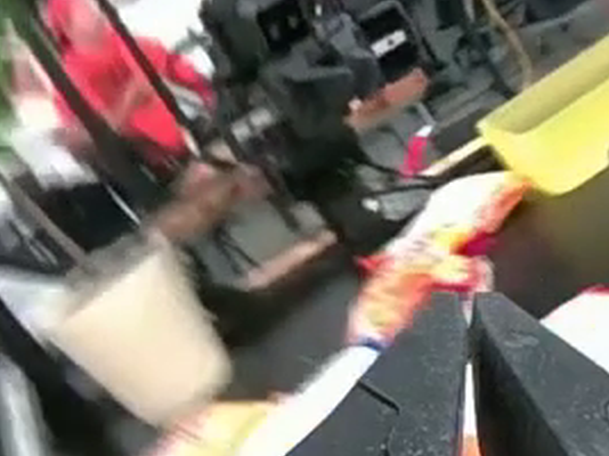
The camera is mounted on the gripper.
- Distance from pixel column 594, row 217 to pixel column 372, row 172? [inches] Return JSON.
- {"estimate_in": 12}
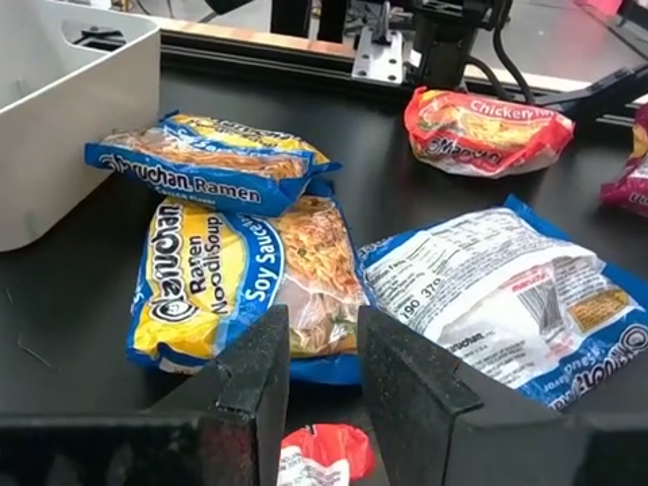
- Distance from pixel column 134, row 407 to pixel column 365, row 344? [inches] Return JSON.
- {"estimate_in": 5}
